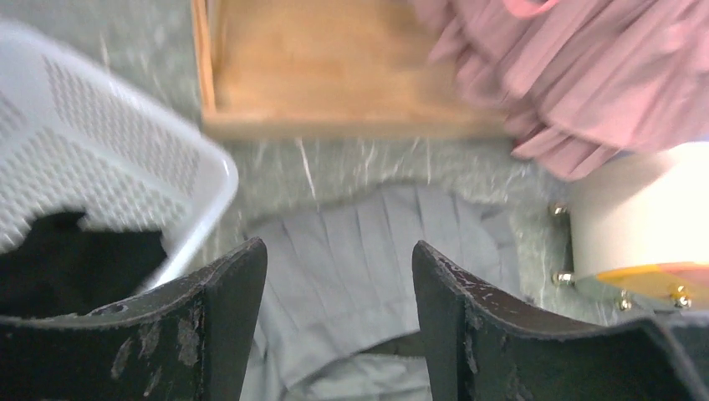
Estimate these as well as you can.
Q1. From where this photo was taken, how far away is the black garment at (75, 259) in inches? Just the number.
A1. 12.6

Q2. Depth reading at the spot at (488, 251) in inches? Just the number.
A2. 17.6

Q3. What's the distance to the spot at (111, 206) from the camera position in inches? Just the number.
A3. 15.4

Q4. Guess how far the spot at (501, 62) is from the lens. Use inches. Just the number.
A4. 16.5

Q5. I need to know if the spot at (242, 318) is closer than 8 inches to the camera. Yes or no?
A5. Yes.

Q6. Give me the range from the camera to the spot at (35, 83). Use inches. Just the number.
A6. 13.7

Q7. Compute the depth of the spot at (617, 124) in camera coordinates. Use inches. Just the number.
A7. 14.9

